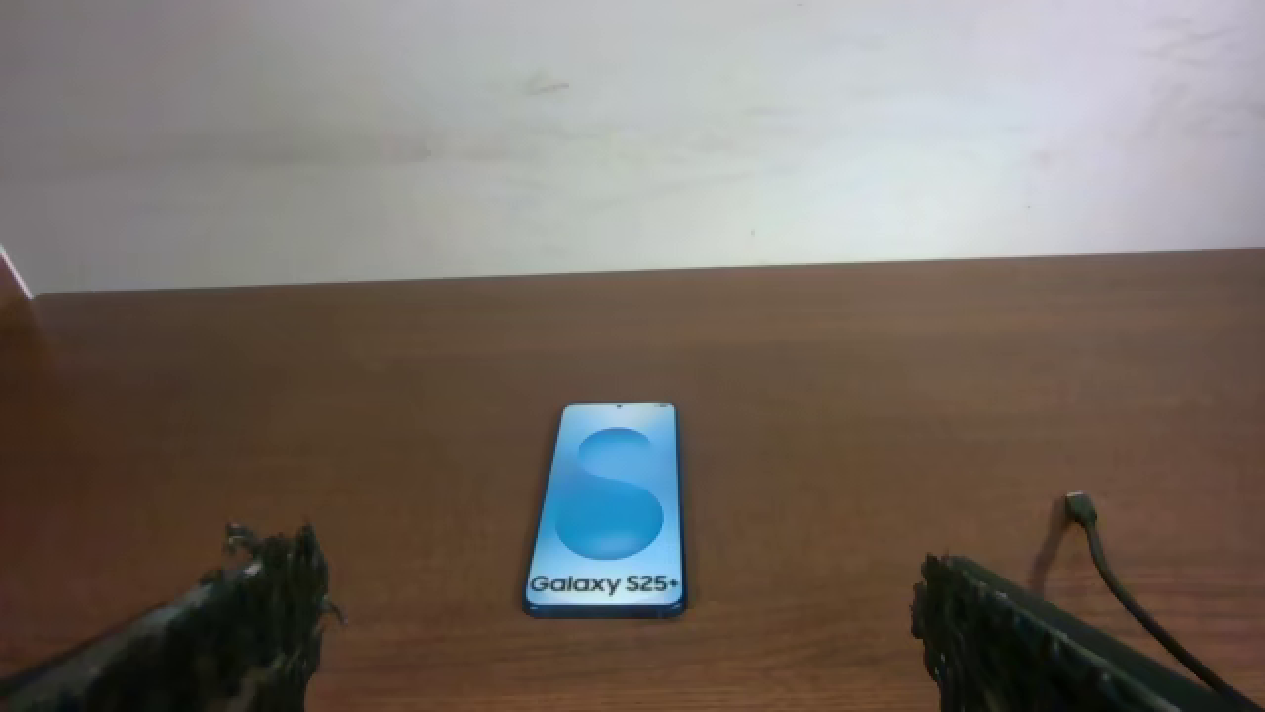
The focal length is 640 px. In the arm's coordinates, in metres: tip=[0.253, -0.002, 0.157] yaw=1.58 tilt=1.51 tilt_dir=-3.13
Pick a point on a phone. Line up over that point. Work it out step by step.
Phone: pixel (607, 556)
Spot straight below the gripper: below the image
Offset right in the image ≈ -0.020 m
Offset up in the image ≈ 0.160 m
Image right, in the arm's axes = (cos(yaw), sin(yaw)) = (cos(1.58), sin(1.58)) = (-0.009, 1.000)
Image up, in the arm's axes = (-sin(yaw), cos(yaw)) = (-1.000, -0.009)
Move = offset right × image right + offset up × image up = -0.020 × (-0.009, 1.000) + 0.160 × (-1.000, -0.009) = (-0.160, -0.021) m
New position = tip + move = (0.253, -0.002) + (-0.160, -0.021) = (0.093, -0.023) m
Length of the move = √((-0.160)² + (-0.021)²) = 0.161 m
Lined up already (within 0.02 m)? 0.161 ≥ 0.02, so no
